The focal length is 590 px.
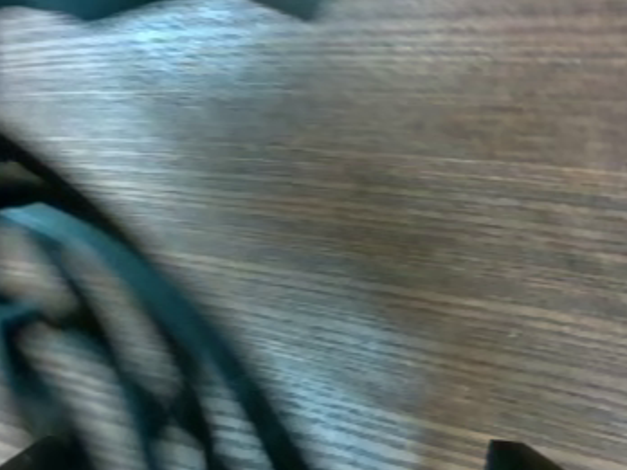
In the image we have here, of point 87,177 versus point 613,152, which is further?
point 87,177

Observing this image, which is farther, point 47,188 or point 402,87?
point 47,188

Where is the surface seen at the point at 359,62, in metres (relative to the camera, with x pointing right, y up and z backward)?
(0.011, 0.042, -0.145)

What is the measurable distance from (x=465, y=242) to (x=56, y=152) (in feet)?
0.450

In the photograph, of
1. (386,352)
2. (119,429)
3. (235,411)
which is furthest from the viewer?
(119,429)

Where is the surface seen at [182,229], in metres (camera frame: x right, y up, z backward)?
(-0.040, 0.002, -0.178)

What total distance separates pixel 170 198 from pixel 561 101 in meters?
0.110

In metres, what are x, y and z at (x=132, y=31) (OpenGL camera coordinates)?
(-0.054, 0.060, -0.172)

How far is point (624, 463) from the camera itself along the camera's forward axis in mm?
136

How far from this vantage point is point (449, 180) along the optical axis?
0.141m

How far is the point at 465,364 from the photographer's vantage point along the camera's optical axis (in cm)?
14.8

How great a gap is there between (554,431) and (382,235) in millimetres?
63

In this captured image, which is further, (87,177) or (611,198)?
(87,177)

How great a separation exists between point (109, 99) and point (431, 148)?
0.335 ft

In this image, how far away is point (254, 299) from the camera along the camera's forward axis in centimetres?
17.1

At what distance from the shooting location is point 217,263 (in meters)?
0.174

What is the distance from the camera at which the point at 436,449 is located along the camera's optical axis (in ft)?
0.509

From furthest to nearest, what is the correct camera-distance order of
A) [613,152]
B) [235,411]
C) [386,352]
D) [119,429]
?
[119,429] → [235,411] → [386,352] → [613,152]

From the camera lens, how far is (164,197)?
0.178 metres

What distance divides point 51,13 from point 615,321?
0.183 meters

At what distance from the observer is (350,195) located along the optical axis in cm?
15.2

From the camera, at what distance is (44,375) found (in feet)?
0.718

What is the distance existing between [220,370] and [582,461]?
0.336 feet
